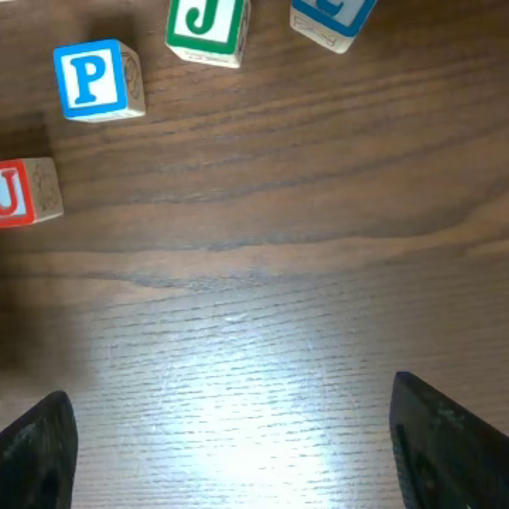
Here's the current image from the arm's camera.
Does the block seen at (96,65) appear to the left or to the right of the red-edged cube seen at (14,185) in the frame?
1) right
2) left
Answer: 1
is the red-edged cube seen at (14,185) down or up from the block seen at (96,65) in the frame
1) up
2) down
Answer: 2
Would the fingertips move past the red-edged cube seen at (14,185) with the gripper advancing 8 centimetres?
1) No
2) Yes
Answer: 1
